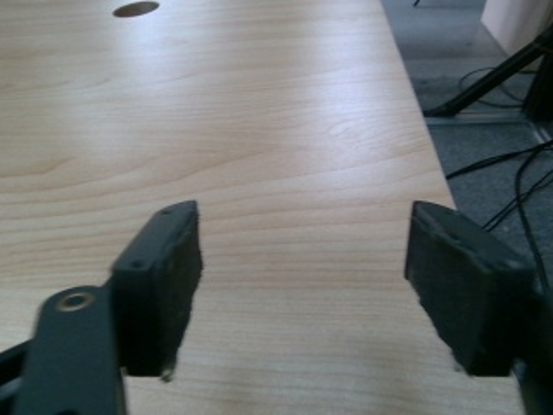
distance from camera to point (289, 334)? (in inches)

5 inches

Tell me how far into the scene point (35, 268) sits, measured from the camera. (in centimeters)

16 centimeters

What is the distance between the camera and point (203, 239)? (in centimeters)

16 centimeters

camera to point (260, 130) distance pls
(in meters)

0.22 meters

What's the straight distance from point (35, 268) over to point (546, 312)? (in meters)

0.17 meters

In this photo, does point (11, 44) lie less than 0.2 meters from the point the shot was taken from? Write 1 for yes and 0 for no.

0

